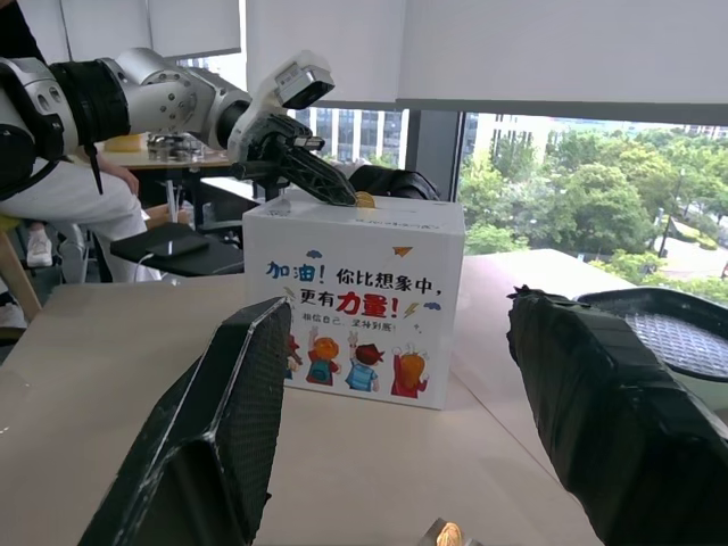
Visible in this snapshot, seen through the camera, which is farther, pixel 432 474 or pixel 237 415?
pixel 432 474

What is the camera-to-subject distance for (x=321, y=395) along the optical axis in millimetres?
398

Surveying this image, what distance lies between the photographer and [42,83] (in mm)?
302

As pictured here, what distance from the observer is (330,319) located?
371 millimetres

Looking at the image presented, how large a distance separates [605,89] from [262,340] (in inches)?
32.25

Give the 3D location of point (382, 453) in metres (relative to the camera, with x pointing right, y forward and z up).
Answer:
(0.018, 0.338, -0.137)

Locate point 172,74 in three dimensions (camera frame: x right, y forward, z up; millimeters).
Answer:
(-152, 365, 162)

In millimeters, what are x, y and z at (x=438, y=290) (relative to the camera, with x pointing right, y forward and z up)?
(61, 341, -14)

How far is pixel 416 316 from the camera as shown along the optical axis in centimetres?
35.2

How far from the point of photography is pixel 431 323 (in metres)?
0.352

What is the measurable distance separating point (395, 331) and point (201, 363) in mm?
297

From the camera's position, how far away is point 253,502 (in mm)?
71

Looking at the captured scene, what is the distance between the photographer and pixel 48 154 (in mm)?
317

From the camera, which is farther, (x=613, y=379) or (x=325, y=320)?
(x=325, y=320)

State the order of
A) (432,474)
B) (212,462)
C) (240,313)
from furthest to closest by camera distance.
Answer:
(432,474)
(240,313)
(212,462)

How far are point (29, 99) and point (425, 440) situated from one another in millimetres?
373

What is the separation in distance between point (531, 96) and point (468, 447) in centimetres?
70.8

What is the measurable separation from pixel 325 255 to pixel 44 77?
23.0cm

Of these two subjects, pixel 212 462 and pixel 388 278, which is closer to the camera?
pixel 212 462

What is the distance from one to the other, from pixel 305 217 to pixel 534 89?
0.665 metres

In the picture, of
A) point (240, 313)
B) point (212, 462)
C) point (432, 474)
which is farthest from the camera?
point (432, 474)

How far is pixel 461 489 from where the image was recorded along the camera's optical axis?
1.010ft

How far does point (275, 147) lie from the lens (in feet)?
1.249
